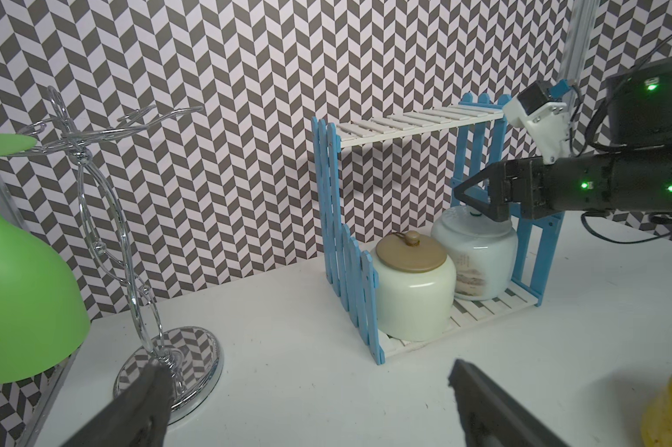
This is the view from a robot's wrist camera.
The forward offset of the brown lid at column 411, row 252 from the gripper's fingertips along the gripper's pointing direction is 27.6 centimeters.
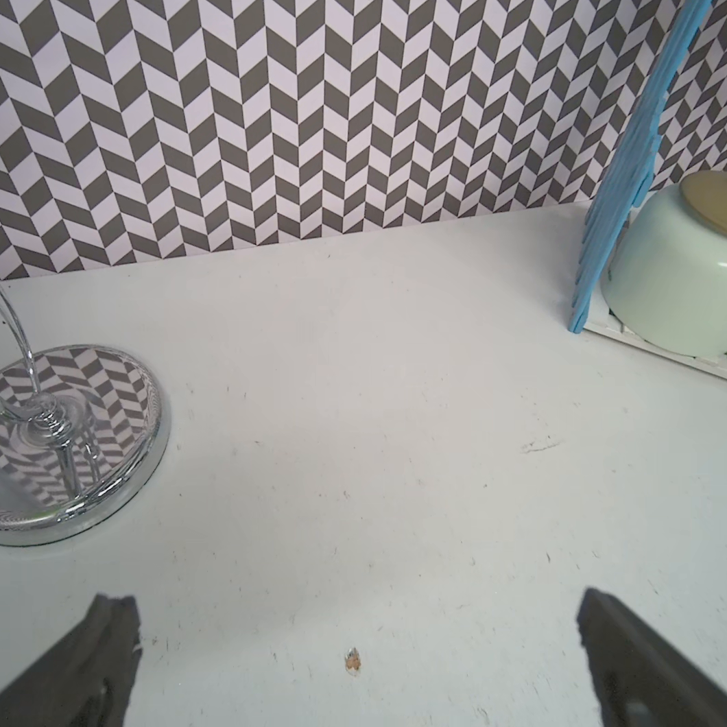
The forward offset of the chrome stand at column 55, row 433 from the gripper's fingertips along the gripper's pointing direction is 20.1 centimeters.
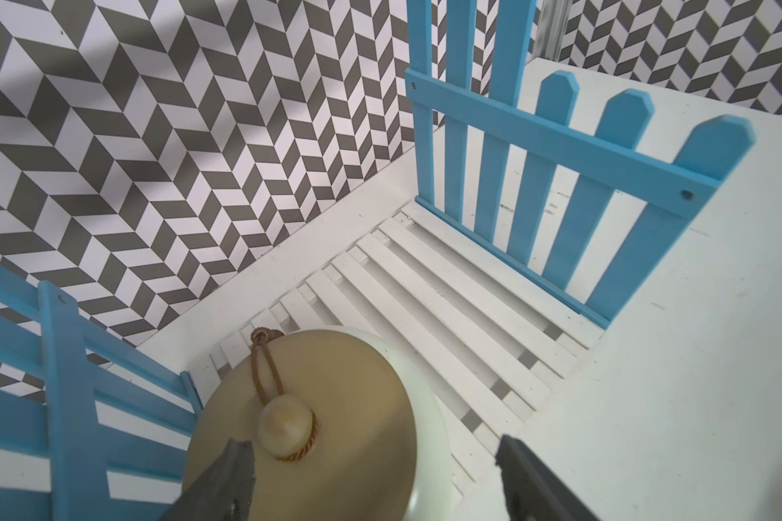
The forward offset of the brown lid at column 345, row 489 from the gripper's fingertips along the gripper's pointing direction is 1.1 centimeters.
